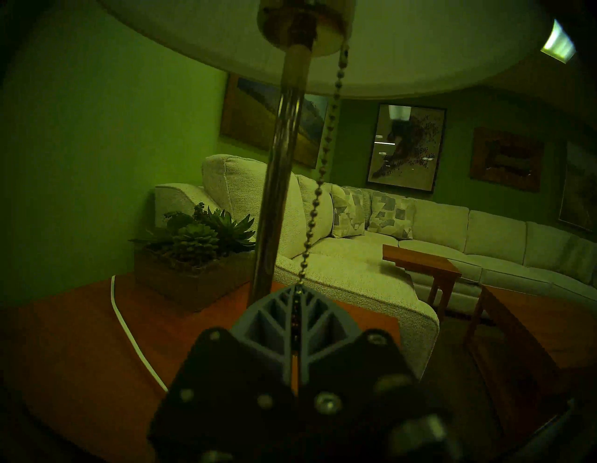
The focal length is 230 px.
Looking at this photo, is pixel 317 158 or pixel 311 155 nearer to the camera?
pixel 311 155

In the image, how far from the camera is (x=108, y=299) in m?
0.383

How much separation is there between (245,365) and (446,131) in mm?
3098

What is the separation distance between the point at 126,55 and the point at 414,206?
2463 mm

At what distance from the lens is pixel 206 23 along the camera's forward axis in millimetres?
131

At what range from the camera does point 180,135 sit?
0.853 m

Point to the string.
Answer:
(326, 145)

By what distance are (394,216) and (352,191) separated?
552 mm

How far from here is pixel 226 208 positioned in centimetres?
79.4

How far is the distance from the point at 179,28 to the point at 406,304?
616 mm

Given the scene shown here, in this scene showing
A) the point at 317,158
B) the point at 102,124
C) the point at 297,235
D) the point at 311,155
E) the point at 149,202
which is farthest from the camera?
the point at 317,158

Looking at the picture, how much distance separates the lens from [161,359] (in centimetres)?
28.3

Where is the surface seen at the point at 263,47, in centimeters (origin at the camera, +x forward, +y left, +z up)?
(15.1, 2.3, 13.4)

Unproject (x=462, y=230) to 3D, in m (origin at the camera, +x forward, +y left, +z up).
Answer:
(2.152, -1.718, -0.007)

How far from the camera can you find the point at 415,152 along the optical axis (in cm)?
249.9

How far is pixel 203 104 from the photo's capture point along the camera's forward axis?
0.914 meters

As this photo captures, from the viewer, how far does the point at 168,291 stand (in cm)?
43.2
